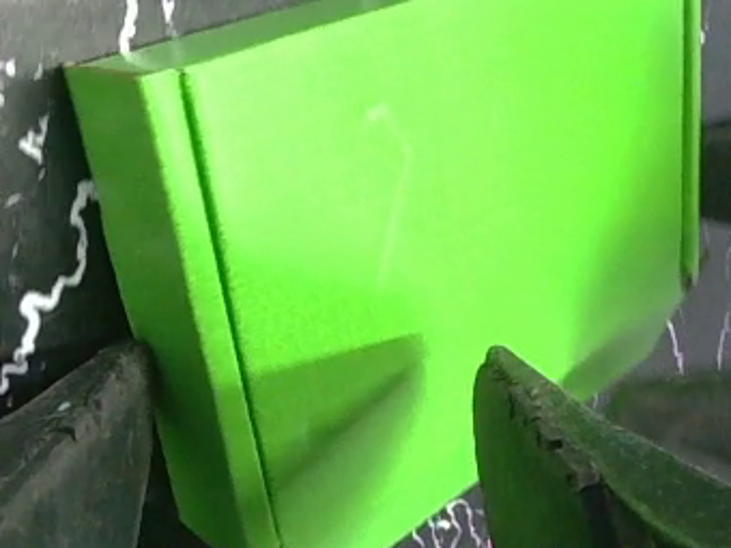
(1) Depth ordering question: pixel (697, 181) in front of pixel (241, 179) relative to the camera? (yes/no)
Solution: No
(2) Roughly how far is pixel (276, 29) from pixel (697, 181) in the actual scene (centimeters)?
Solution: They're about 11.3 cm apart.
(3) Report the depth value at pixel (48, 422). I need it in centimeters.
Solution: The camera is 10.4 cm from pixel (48, 422).
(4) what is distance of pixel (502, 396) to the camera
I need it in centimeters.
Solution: 12.1 cm, roughly.
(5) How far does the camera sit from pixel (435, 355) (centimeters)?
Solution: Looks like 15.9 cm.
